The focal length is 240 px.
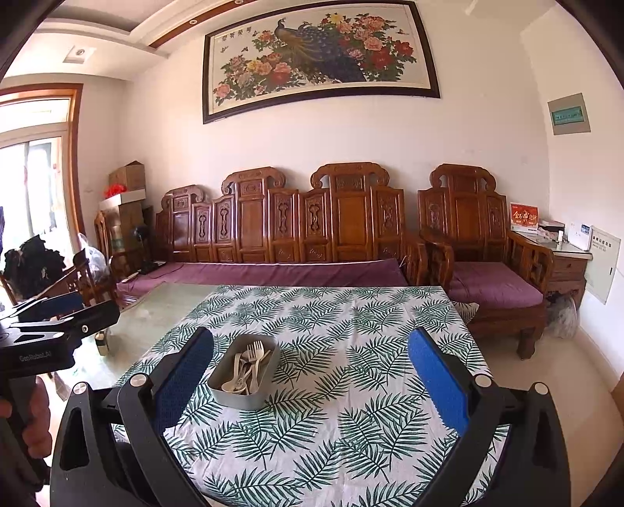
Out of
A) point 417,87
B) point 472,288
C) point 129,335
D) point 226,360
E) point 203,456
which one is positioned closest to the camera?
point 203,456

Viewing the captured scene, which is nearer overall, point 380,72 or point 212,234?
point 380,72

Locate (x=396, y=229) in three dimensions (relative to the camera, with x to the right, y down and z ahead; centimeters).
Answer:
(55.1, -21.8, 147.4)

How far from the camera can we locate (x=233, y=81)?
1.42m

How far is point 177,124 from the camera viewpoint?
64.76 inches

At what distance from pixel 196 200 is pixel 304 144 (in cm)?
97.9

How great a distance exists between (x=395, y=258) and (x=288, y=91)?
1.39 meters

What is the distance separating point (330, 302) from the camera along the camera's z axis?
2.791 ft

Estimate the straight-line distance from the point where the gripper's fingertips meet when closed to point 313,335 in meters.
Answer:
0.57

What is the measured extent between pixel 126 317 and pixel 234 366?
2.210 ft

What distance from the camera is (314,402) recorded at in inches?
17.42

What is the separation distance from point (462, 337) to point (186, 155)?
2.22 meters

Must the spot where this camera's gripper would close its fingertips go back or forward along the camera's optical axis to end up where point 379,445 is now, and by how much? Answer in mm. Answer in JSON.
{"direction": "forward", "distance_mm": 195}

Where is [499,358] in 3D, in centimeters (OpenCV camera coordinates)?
(92.7, 46.5, 83.6)

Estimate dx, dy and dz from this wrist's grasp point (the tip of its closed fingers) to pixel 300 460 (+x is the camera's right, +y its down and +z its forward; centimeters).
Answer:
(-1.8, 30.3, 18.1)

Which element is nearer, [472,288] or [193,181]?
[472,288]

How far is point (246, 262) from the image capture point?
5.670ft

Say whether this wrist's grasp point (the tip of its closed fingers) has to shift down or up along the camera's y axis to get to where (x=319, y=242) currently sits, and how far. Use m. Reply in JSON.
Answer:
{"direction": "up", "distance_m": 0.173}

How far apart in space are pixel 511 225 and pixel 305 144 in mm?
1587

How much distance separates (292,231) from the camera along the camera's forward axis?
162.9 cm

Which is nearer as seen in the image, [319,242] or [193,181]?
[319,242]

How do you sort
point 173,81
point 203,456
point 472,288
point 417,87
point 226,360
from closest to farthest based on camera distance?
point 203,456, point 226,360, point 472,288, point 417,87, point 173,81

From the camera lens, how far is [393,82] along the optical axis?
1.22 m

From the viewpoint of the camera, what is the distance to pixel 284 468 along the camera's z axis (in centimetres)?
29.5

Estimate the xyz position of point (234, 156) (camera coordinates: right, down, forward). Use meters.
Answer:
(-0.579, -0.820, 1.649)

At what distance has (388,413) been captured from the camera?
0.39m

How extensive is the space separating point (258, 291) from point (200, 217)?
1.18 meters
